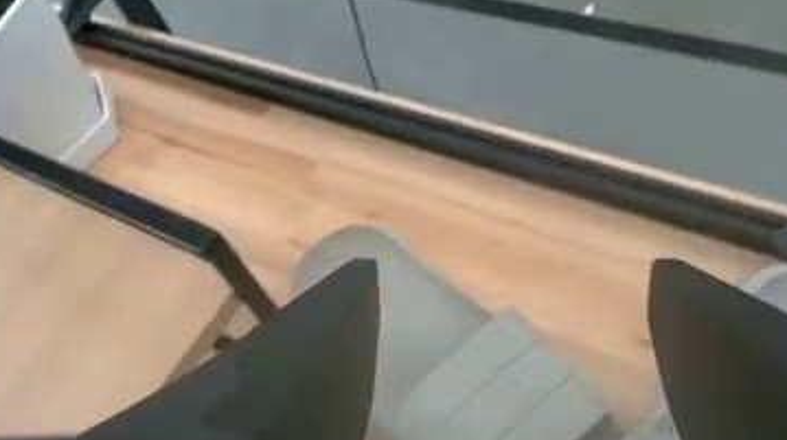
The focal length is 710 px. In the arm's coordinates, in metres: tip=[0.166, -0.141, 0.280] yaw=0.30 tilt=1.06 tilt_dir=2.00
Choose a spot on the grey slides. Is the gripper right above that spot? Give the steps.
Grey slides: pixel (485, 375)
Going straight down, the gripper lands: below the image
Offset right in the image ≈ -0.053 m
Offset up in the image ≈ 0.087 m
Image right, in the arm's axes = (cos(yaw), sin(yaw)) = (cos(0.30), sin(0.30)) = (0.955, 0.296)
Image up, in the arm's axes = (-sin(yaw), cos(yaw)) = (-0.296, 0.955)
Move = offset right × image right + offset up × image up = -0.053 × (0.955, 0.296) + 0.087 × (-0.296, 0.955) = (-0.076, 0.067) m
New position = tip + move = (0.166, -0.141) + (-0.076, 0.067) = (0.090, -0.074) m
Distance to move = √((-0.076)² + 0.067²) = 0.101 m
Lined up (within 0.02 m)? 0.101 ≥ 0.02, so no
